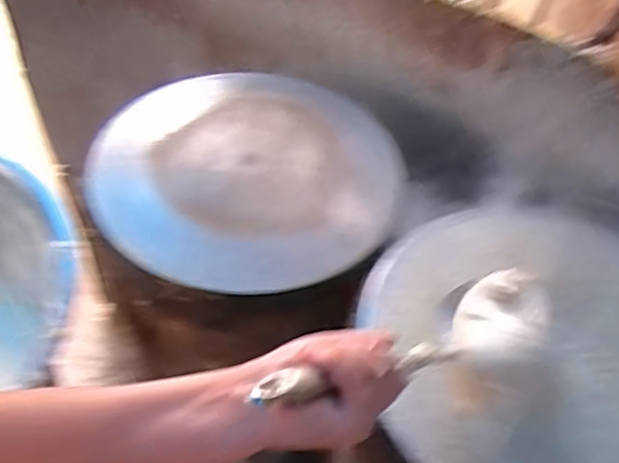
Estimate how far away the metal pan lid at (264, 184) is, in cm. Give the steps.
Edges: (83, 179), (407, 179)
Physical span: about 40.4 cm
Span in the image = 407 - 83 = 324 px
Focal length: about 590 px
Depth = focal length * physical span / span in the image = 590 * 40.4 / 324 = 73.6 cm
